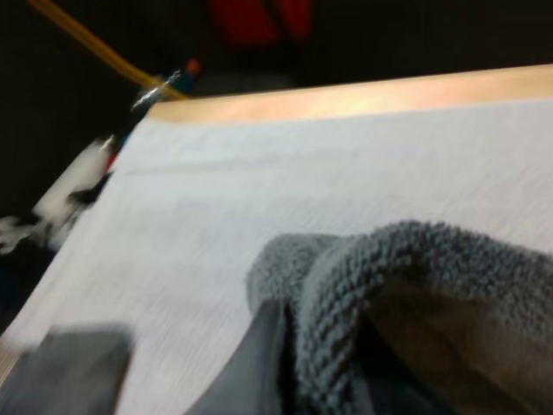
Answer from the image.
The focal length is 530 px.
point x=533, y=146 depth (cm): 51.3
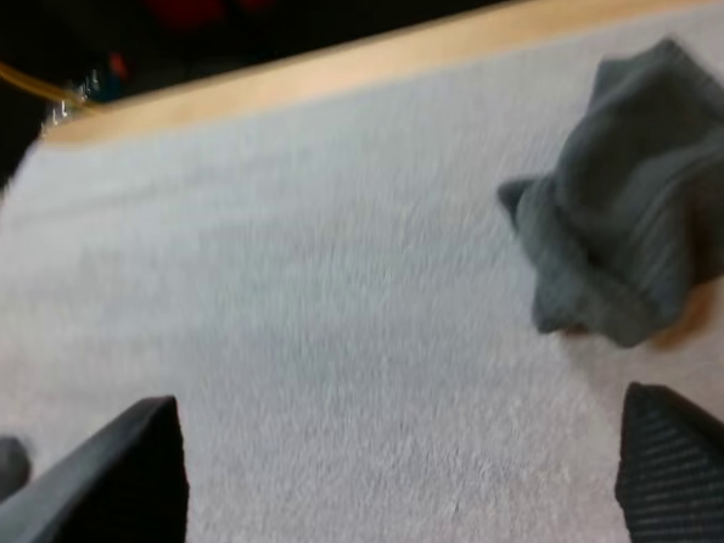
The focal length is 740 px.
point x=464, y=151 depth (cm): 55.6
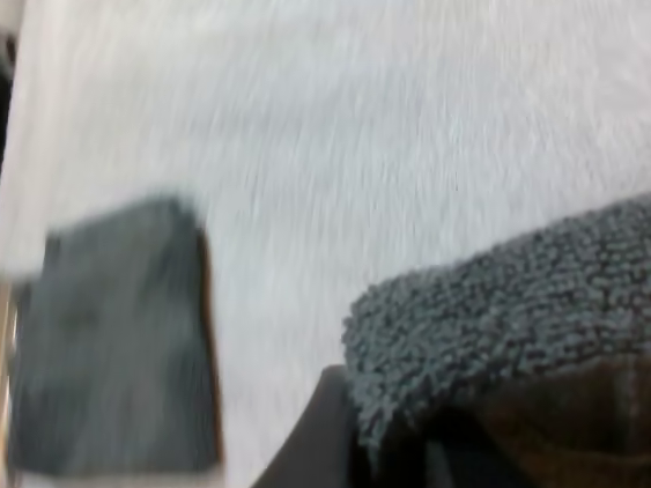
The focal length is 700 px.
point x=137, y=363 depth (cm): 38.5
